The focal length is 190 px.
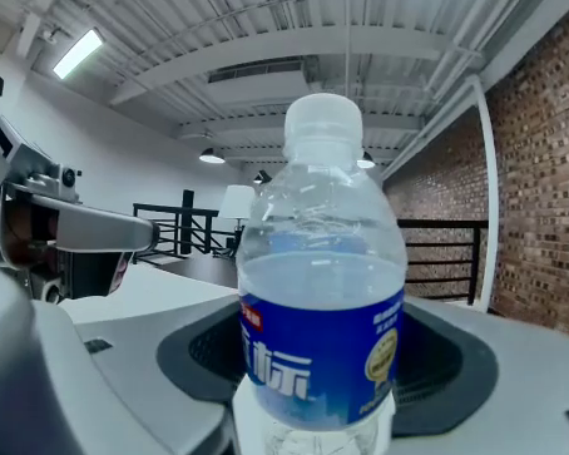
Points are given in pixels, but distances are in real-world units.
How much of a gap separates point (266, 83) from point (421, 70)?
2.163m

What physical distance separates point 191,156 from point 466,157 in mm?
5599

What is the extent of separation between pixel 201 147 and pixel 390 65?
188.97 inches

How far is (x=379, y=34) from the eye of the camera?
1123 millimetres

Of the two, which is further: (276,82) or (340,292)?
(276,82)

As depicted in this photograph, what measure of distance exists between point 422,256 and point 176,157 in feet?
17.600

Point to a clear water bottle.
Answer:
[321,306]

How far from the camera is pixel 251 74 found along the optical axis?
202.3 cm

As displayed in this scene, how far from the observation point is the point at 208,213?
208.7 centimetres

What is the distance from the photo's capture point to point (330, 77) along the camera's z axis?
2.162 metres

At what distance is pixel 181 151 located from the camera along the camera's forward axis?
424.7 cm

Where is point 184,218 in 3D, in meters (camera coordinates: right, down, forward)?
(-1.718, -0.118, 3.203)

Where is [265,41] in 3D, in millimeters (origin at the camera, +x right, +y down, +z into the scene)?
(-323, -2022, 1550)

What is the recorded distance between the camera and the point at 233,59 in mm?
1752

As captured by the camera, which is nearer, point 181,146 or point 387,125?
point 387,125

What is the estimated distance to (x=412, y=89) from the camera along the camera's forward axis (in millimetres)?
1879

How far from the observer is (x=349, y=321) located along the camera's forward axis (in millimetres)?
64

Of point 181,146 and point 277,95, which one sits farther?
point 181,146
